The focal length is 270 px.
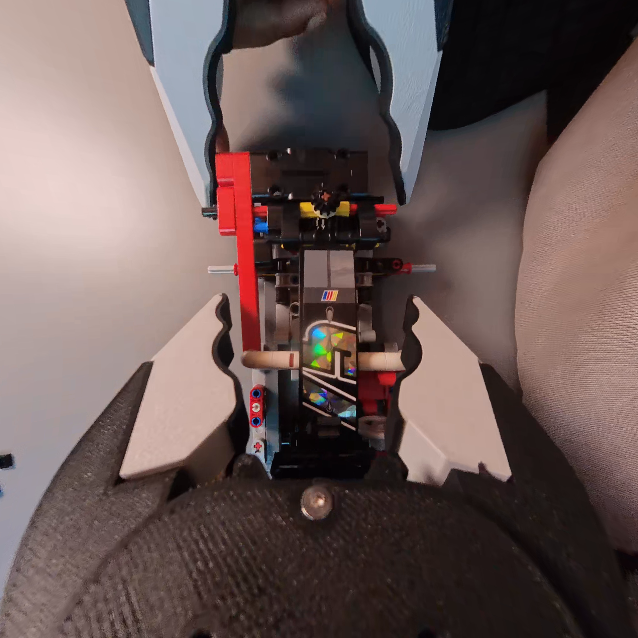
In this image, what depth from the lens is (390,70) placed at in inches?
4.33

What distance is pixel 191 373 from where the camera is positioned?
83 mm

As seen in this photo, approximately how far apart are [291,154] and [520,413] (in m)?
0.136

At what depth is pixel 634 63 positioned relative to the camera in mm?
126

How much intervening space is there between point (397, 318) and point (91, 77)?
9.89 inches

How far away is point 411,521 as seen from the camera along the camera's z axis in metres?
0.048

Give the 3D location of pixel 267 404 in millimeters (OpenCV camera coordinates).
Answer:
(-32, 52, 164)

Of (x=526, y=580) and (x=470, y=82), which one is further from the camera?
(x=470, y=82)

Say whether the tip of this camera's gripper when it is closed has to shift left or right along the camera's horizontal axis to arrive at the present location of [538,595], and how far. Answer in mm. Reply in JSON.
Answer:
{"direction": "right", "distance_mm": 33}

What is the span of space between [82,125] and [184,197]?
0.256 feet

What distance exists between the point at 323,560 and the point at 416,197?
19.2 cm

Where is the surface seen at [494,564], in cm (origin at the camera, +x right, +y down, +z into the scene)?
(2.8, 3.9, 4.3)

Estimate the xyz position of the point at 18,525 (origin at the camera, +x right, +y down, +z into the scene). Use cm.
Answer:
(-19.0, 13.0, 16.9)

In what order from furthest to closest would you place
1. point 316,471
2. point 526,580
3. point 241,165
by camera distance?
point 241,165 → point 316,471 → point 526,580

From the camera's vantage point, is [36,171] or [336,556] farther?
[36,171]

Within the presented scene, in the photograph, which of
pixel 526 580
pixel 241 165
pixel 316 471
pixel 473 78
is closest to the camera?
pixel 526 580

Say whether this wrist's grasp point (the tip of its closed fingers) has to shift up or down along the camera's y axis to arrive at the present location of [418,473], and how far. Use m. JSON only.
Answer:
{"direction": "down", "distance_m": 0.054}

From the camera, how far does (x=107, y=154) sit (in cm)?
17.2

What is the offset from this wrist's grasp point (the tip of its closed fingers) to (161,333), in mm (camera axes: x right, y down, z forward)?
(-101, 24, 20)

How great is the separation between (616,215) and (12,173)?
1.096 feet

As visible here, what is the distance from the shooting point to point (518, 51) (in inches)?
6.25

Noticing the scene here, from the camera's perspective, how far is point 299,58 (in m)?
0.176

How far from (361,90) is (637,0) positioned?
172 millimetres

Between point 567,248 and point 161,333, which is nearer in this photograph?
point 567,248

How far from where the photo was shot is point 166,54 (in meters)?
0.102

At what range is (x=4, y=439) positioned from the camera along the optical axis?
0.169 m

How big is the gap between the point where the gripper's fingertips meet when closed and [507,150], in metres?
0.163
